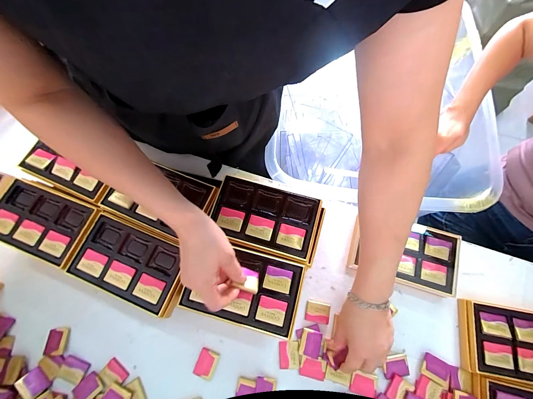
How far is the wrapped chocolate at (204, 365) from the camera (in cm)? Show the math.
Edges: (212, 350), (200, 377)
Physical span: about 4.8 cm
Span in the image = sqrt((212 - 200)^2 + (377 - 350)^2) = 30 px
Focal length: about 250 px
Distance = focal length * physical span / span in the image = 250 * 4.8 / 30 = 40.0 cm
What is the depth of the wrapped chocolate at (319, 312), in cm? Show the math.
Edges: (305, 309), (330, 314)
Physical span: about 4.3 cm
Span in the image = sqrt((330 - 305)^2 + (314 - 309)^2) = 25 px
Distance = focal length * physical span / span in the image = 250 * 4.3 / 25 = 43.0 cm
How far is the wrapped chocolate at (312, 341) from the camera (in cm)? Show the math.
Edges: (311, 329), (311, 357)
Physical span: about 4.7 cm
Span in the image = 357 - 329 = 28 px
Distance = focal length * physical span / span in the image = 250 * 4.7 / 28 = 42.0 cm
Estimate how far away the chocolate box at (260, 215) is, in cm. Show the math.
Edges: (213, 206), (318, 235)
Physical span: about 17.1 cm
Span in the image = sqrt((318 - 213)^2 + (235 - 206)^2) = 109 px
Distance = focal length * physical span / span in the image = 250 * 17.1 / 109 = 39.2 cm
